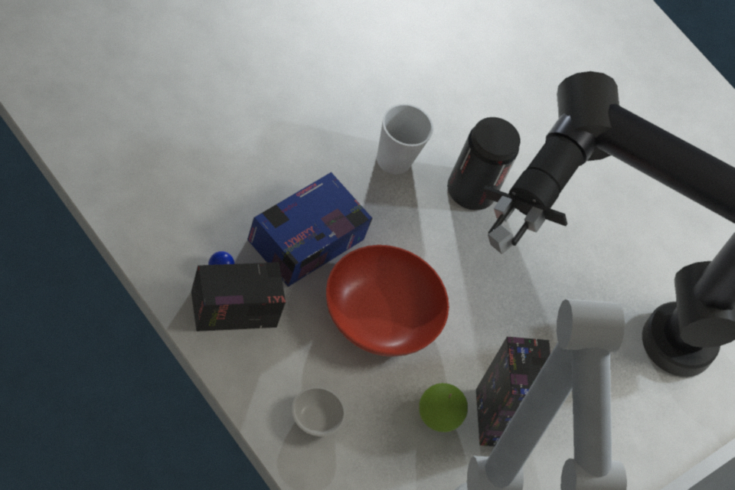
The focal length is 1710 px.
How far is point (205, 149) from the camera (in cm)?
268.1
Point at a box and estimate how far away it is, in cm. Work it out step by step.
Location: (309, 228)
Opposite edges: (262, 257), (355, 199)
Apparent span = √((355 − 262)² + (257 − 199)²) = 110 px
Actual span ≈ 16.8 cm
Depth = focal length × actual span ÷ apparent span = 1710 × 16.8 ÷ 110 = 261.2 cm
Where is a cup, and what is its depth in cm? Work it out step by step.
Location: (403, 137)
Opposite edges: (379, 166), (419, 108)
Apparent span = √((419 − 379)² + (166 − 108)²) = 70 px
Actual span ≈ 11.3 cm
Depth = focal length × actual span ÷ apparent span = 1710 × 11.3 ÷ 70 = 276.0 cm
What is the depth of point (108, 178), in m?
2.61
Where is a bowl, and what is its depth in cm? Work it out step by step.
Location: (387, 300)
Opposite edges: (326, 300), (448, 300)
Apparent span = 448 − 326 = 122 px
Actual span ≈ 18.5 cm
Depth = focal length × actual span ÷ apparent span = 1710 × 18.5 ÷ 122 = 259.3 cm
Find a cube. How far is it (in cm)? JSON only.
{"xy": [501, 239], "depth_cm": 240.7}
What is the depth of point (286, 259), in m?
2.54
